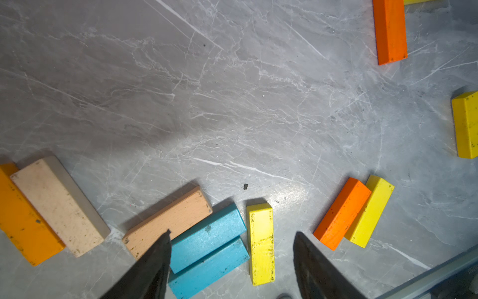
From this vantage point, how far off is the tan block at (x=168, y=219), in mm? Just the number.
172

Check the distance from my fingertips to the yellow block at (x=260, y=243). Use mm. Just the number.
121

How much left-right adjustment before the fingers are lined up with the tan block at (x=168, y=219), in mm? Just the number. Count right as positive.
-67

